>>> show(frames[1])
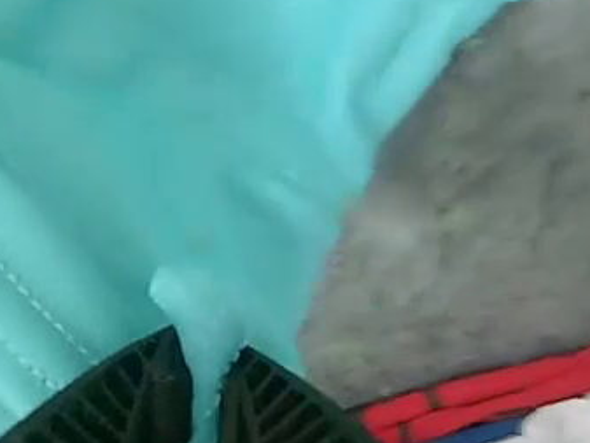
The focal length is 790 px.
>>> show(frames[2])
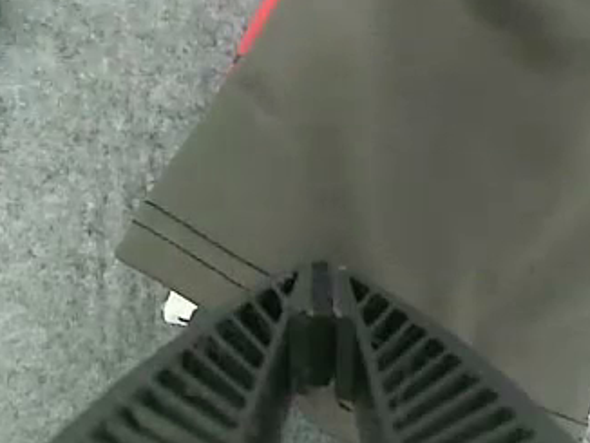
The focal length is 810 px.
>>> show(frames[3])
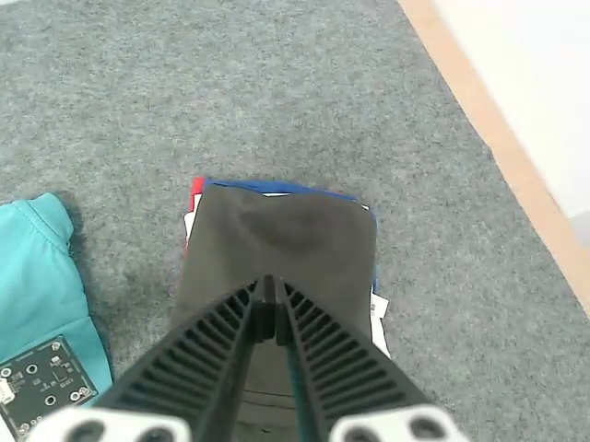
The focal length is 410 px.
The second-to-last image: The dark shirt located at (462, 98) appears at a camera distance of 247 mm.
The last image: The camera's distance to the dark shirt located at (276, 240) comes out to 312 mm.
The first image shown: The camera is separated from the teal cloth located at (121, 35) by 181 mm.
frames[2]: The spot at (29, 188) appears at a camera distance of 289 mm.
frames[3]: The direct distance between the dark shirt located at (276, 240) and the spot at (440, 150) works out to 250 mm.
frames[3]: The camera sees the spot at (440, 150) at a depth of 465 mm.
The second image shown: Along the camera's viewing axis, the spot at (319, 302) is 127 mm out.
